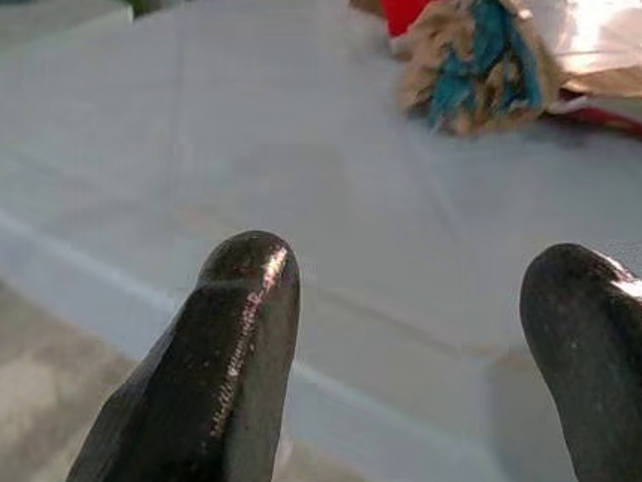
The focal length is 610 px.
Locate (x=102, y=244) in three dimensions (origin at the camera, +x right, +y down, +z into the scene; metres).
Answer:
(-0.075, 0.001, 0.217)

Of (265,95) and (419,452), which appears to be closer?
(419,452)

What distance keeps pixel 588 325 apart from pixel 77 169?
22.4cm

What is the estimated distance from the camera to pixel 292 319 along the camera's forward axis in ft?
0.32

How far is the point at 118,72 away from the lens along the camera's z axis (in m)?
0.33

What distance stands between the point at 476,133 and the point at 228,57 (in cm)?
15.9

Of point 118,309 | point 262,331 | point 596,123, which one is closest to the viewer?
point 262,331

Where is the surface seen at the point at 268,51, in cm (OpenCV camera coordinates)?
(-3.2, -11.8, 37.4)

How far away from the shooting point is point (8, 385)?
3.390 feet

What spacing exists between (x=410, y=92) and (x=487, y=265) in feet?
0.38

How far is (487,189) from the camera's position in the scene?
0.26m

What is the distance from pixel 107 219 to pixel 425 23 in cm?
19.1

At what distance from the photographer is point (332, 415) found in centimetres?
17.4

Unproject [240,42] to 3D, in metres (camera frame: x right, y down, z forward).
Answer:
(-0.051, -0.127, 0.385)

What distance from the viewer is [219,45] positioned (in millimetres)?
378

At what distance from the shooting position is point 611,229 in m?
0.24

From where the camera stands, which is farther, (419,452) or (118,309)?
(118,309)

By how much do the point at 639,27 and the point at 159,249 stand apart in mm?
456

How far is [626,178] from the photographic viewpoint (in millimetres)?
270

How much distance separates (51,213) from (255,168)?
3.19 inches

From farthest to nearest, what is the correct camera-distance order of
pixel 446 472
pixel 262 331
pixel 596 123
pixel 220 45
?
pixel 220 45
pixel 596 123
pixel 446 472
pixel 262 331

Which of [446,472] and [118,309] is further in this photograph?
[118,309]

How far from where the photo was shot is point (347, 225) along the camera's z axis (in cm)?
23.4
